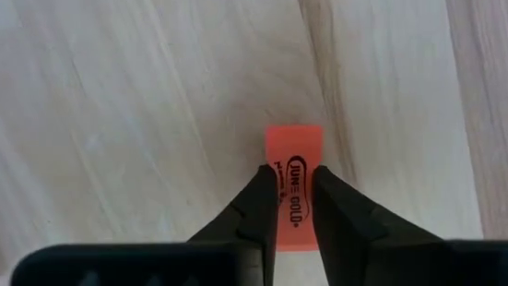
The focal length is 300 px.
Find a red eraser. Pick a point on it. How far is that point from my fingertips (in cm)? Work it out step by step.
Where the fingertips would meet: pixel (290, 176), depth ≈ 11.0 cm
Red eraser: pixel (293, 160), depth ≈ 10.1 cm
Ahead = object depth − fingertip depth = 10.1 − 11.0 = -0.9 cm
Right of the fingertips ≈ 0.0 cm
Down from the fingertips ≈ -0.7 cm
Distance = √(ahead² + right² + down²) = √((-0.9)² + 0.0² + (-0.7)²) = 1.1 cm
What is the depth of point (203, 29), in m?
0.10
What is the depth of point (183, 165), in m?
0.11
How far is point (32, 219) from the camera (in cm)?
11.1
